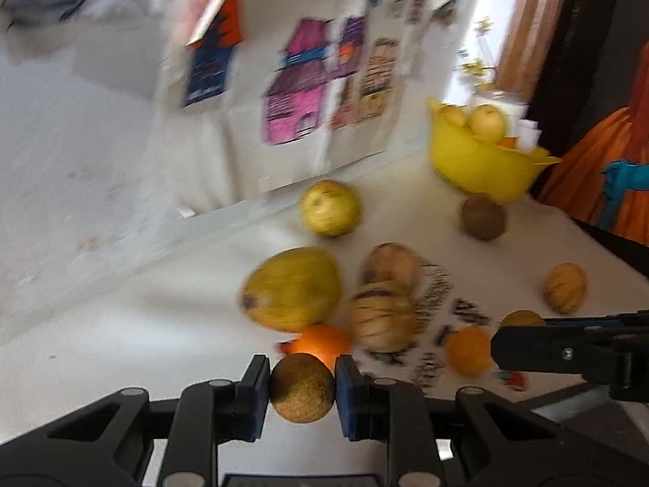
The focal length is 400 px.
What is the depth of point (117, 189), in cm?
23.1
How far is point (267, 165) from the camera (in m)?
0.321
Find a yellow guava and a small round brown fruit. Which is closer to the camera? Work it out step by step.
Yellow guava: at (330, 208), depth ≈ 34.0 cm
Small round brown fruit: at (302, 388), depth ≈ 13.6 cm
Comparison: 13.6 < 34.0
Answer: small round brown fruit
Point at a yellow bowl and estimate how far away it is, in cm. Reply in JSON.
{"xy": [481, 164], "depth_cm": 49.3}
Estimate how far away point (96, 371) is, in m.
0.202
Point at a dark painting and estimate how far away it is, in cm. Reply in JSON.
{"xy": [634, 154], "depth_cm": 76.7}
